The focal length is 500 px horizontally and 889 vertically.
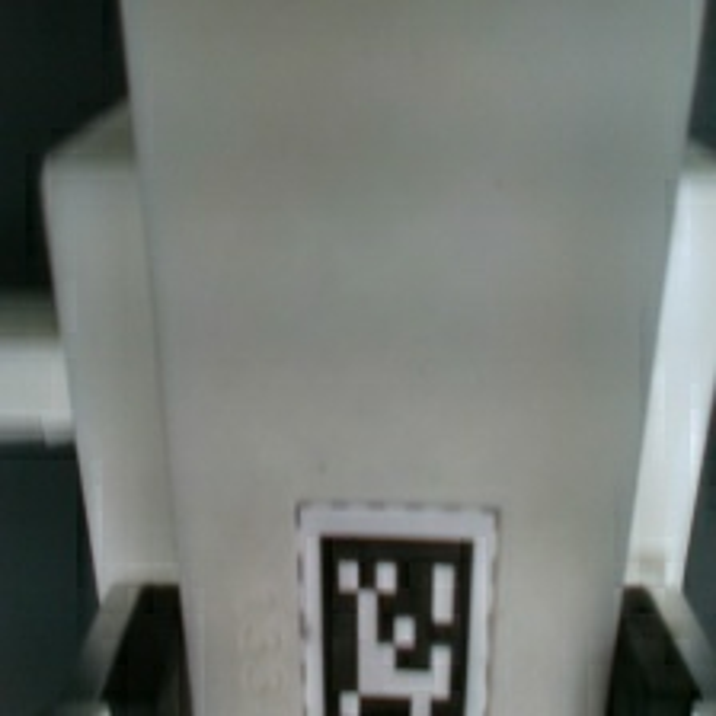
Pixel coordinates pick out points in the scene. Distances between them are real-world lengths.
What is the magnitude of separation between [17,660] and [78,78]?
7.10 inches

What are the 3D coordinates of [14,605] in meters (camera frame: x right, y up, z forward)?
(-0.182, -0.074, 0.263)

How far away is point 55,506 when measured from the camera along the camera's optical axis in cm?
25.0

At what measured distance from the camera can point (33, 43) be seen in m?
0.209

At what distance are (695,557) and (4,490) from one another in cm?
35.3

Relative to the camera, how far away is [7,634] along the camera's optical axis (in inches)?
10.49

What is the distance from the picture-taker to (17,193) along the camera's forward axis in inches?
8.75

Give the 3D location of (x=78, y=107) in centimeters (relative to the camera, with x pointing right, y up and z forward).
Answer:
(-12.1, 5.9, 21.5)

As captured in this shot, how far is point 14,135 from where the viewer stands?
0.711ft

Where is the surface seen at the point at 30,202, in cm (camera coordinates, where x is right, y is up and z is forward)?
(-14.7, 3.7, 22.3)

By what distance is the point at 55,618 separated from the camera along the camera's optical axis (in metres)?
0.264

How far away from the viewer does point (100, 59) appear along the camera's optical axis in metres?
0.211

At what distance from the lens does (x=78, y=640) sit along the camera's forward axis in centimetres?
26.7

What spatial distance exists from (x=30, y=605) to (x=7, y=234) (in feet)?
0.364

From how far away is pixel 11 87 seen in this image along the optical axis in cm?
21.3
